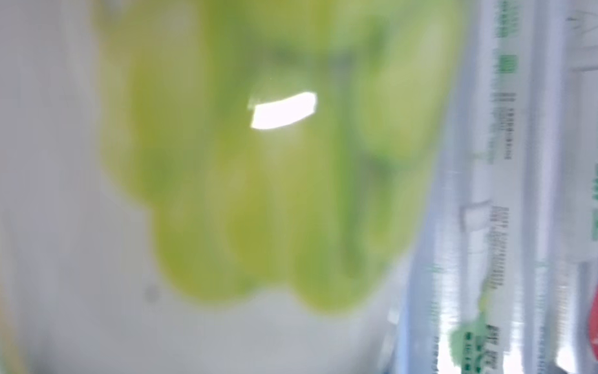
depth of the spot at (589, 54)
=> 28.6 cm
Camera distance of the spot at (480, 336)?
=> 28.0 cm
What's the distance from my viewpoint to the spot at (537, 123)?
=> 27.8 cm
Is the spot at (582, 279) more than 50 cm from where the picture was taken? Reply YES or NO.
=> NO
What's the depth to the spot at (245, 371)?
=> 8.4 cm
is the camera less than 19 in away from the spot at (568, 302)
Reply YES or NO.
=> YES
